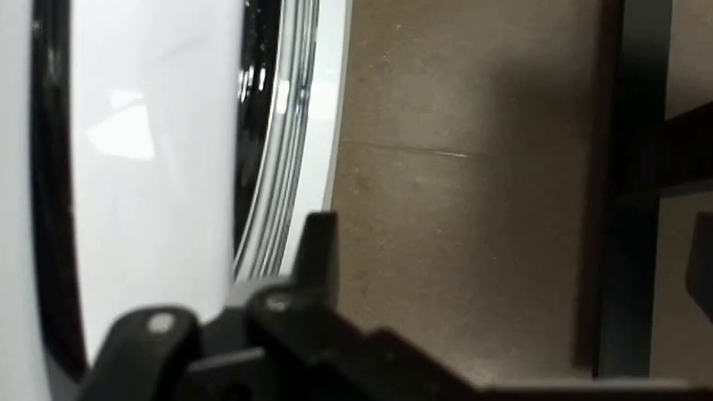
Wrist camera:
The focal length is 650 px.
<question>What depth would a depth sensor at the camera report for the dark metal bar at (639, 153), in inches?</question>
<answer>Roughly 31.3in.</answer>
<question>closer to camera: the spot at (268, 358) or the spot at (167, 166)?</question>
<answer>The spot at (268, 358) is closer to the camera.</answer>
